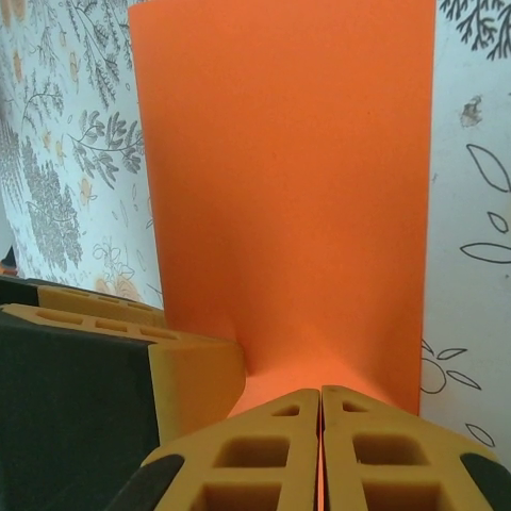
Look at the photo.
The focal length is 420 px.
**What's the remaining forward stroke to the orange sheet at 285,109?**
1.5 inches

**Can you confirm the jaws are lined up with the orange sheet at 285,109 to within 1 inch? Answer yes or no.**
no

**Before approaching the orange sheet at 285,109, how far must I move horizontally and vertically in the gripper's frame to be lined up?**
0.3 inches to the left and 2.3 inches up

